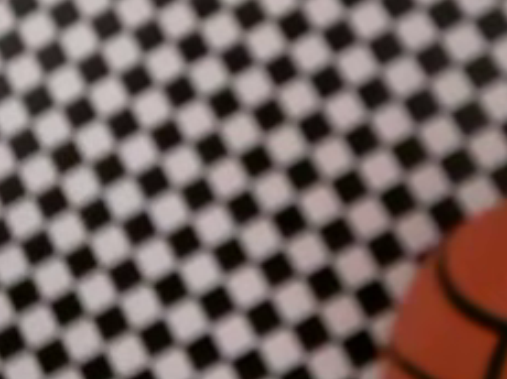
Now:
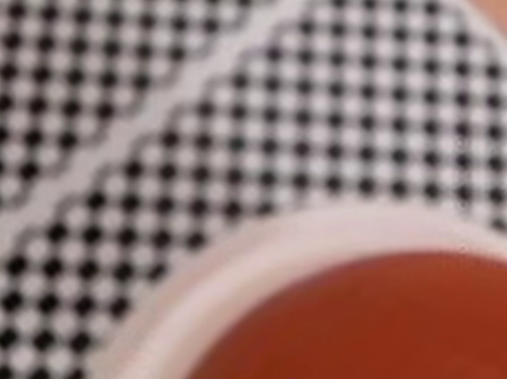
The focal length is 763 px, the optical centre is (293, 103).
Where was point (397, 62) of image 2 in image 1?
out of view
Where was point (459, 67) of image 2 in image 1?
out of view
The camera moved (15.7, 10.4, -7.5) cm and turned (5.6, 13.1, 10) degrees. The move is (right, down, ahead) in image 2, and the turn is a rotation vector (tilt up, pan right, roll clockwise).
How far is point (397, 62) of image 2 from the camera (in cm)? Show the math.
In image 1: out of view, so can't triangulate
Estimated depth ≈ 22.6 cm
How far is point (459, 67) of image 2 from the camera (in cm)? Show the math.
In image 1: out of view, so can't triangulate
Estimated depth ≈ 22.7 cm
